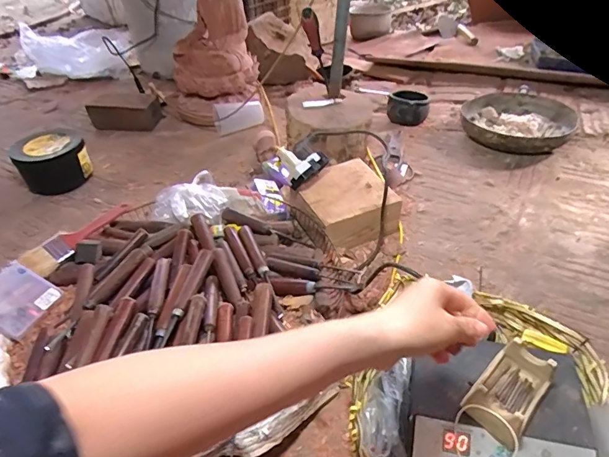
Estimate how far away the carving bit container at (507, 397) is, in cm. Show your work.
Edges: (553, 359), (501, 445)
Actual size ≈ 10.4 cm
Apparent size = √((553 − 501)² + (445 − 359)²) = 100 px
Focal length ≈ 430 px
Depth = focal length × actual size / apparent size = 430 × 10.4 / 100 = 44.7 cm
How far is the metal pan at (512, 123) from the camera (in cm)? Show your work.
Edges: (460, 117), (578, 124)
Actual size ≈ 28.4 cm
Apparent size = √((578 − 460)² + (124 − 117)²) = 118 px
Depth = focal length × actual size / apparent size = 430 × 28.4 / 118 = 103.5 cm
